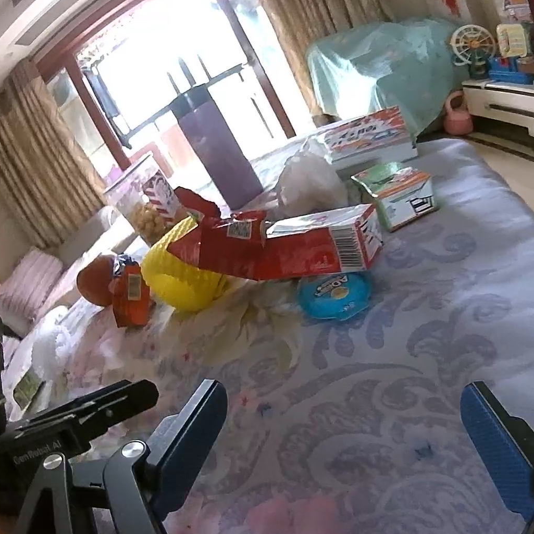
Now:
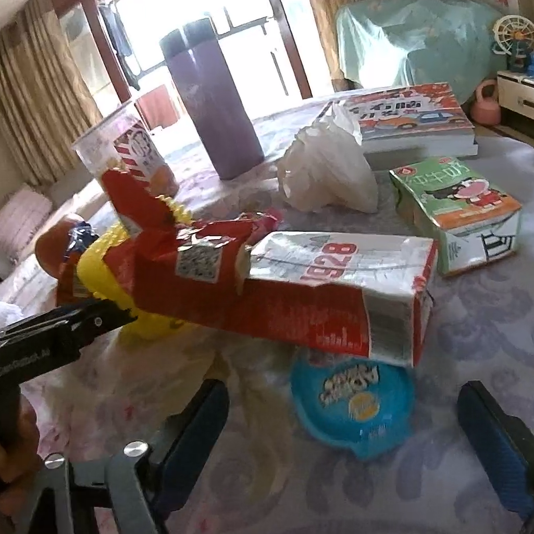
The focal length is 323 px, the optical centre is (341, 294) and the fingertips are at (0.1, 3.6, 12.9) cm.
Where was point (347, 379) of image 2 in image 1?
[329, 283]
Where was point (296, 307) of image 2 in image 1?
[296, 251]
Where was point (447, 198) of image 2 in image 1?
[385, 183]
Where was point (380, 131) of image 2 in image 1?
[345, 152]
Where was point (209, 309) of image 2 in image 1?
[245, 261]
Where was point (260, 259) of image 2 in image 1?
[272, 232]
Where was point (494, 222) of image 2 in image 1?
[414, 189]
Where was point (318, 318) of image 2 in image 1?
[309, 254]
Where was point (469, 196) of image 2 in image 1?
[399, 178]
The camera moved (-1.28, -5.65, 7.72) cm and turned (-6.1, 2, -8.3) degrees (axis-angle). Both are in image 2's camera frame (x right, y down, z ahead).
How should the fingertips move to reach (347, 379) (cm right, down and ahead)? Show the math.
In image 1: (329, 283)
Lens distortion: small
Corrected for the turn = (329, 283) rotated by (6.1, -2, 8.3) degrees = (322, 246)
Parallax in y = 246 - 379 = -133 px
Pixels from centre = 246 - 294 = -48 px
Depth = (focal length · move down - pixels from centre · move ahead) / parallax = (323 · (-5.65) - (-48) · 7.72) / (-133) = (-1824.95 - (-370.56)) / (-133) = -1454.39 / (-133) = 10.9 cm
Right of the camera = (x - centre x) · depth / focal length = (347 - 341) · 10.9 / 323 = 0.2 cm
Down from the camera = (y - centre y) · depth / focal length = (379 - 294) · 10.9 / 323 = 2.9 cm
Offset = (right, down, depth) - fingertips = (0.2, 2.9, 10.9) - (0.1, 3.6, 12.9) = (0.1, -0.7, -2.0) cm
Would the fingertips close on that exact spot? maybe
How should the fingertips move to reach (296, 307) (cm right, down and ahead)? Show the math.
In image 1: (296, 251)
Lens distortion: small
Corrected for the turn = (296, 251) rotated by (6.1, -2, 8.3) degrees = (293, 208)
Parallax in y = 208 - 307 = -99 px
Pixels from centre = 208 - 294 = -86 px
Depth = (focal length · move down - pixels from centre · move ahead) / parallax = (323 · (-5.65) - (-86) · 7.72) / (-99) = (-1824.95 - (-663.92)) / (-99) = -1161.03 / (-99) = 11.7 cm
Right of the camera = (x - centre x) · depth / focal length = (296 - 341) · 11.7 / 323 = -1.6 cm
Down from the camera = (y - centre y) · depth / focal length = (307 - 294) · 11.7 / 323 = 0.5 cm
Offset = (right, down, depth) - fingertips = (-1.6, 0.5, 11.7) - (0.1, 3.6, 12.9) = (-1.7, -3.1, -1.2) cm
Would the fingertips close on that exact spot? no
